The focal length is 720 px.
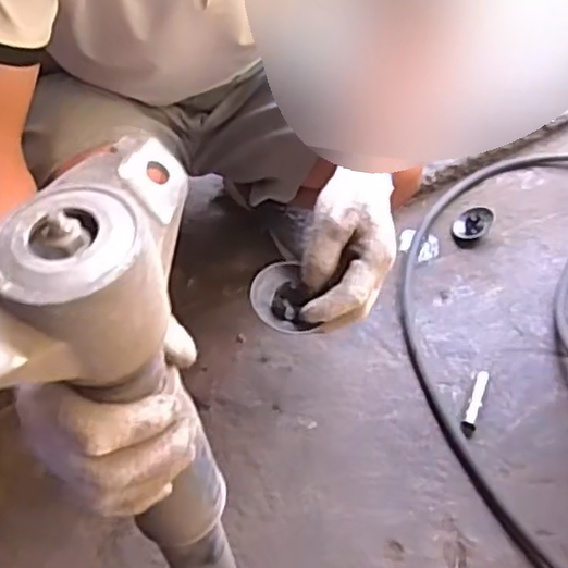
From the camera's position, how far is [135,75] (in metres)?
0.74

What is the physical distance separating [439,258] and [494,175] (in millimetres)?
229

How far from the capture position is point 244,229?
1.16m

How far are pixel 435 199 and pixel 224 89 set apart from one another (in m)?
0.53

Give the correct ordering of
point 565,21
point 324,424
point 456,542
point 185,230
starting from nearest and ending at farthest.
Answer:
1. point 456,542
2. point 324,424
3. point 185,230
4. point 565,21

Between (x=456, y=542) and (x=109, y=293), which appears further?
(x=456, y=542)

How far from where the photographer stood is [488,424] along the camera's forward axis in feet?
3.19

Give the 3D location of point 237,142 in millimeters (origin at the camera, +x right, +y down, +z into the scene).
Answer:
(-61, -187, 937)

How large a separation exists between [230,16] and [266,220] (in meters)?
0.50

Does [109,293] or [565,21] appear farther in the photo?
[565,21]

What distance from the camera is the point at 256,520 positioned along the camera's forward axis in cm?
89.8

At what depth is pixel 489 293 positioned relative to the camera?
1.13 m

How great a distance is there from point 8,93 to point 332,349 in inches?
24.89

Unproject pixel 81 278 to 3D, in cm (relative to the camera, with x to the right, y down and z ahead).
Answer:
(-8.6, -0.3, 30.7)

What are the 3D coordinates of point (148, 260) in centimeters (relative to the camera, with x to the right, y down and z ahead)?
(-6.1, -1.1, 32.6)

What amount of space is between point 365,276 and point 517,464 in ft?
1.56

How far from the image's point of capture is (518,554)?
884 mm

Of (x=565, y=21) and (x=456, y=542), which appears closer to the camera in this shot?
(x=456, y=542)

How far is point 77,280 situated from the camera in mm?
306

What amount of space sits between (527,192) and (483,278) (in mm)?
235

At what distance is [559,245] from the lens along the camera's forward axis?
3.885 ft

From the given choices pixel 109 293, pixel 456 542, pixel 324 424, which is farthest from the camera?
pixel 324 424

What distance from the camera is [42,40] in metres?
0.61
